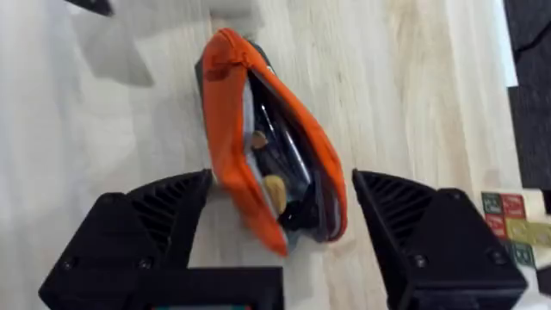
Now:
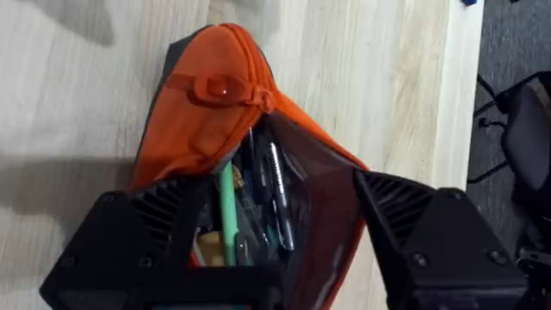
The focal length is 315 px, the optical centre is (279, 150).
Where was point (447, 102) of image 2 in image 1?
[458, 17]
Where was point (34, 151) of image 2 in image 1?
[140, 158]
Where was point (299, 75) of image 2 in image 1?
[295, 50]
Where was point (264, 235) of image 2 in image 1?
[291, 173]
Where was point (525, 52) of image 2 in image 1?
out of view
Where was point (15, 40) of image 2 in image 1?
[111, 98]
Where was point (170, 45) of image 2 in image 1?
[195, 65]
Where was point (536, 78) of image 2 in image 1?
out of view
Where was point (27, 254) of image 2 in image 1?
hidden
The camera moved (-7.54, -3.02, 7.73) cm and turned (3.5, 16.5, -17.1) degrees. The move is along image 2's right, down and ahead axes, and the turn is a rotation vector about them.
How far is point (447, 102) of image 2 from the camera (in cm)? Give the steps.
In image 1: (458, 17)
Lens distortion: small
Without the rotation = (458, 17) rotated by (-3.5, -16.5, 17.1) degrees = (375, 91)
Parallax in x = 375 - 447 = -72 px
Pixels from centre = 375 - 279 = 96 px
Depth = (focal length * move right - pixels from centre * move ahead) / parallax = (315 * (-7.54) - 96 * 7.73) / (-72) = (-2375.1 - 742.08) / (-72) = -3117.18 / (-72) = 43.3 cm
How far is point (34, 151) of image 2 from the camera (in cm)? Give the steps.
In image 1: (140, 158)
Lens distortion: small
Without the rotation = (140, 158) rotated by (-3.5, -16.5, 17.1) degrees = (15, 116)
Parallax in y = 116 - 151 = -35 px
Pixels from centre = 116 - 150 = -34 px
Depth = (focal length * move down - pixels from centre * move ahead) / parallax = (315 * (-3.02) - (-34) * 7.73) / (-35) = (-951.3 - (-262.82)) / (-35) = -688.48 / (-35) = 19.7 cm
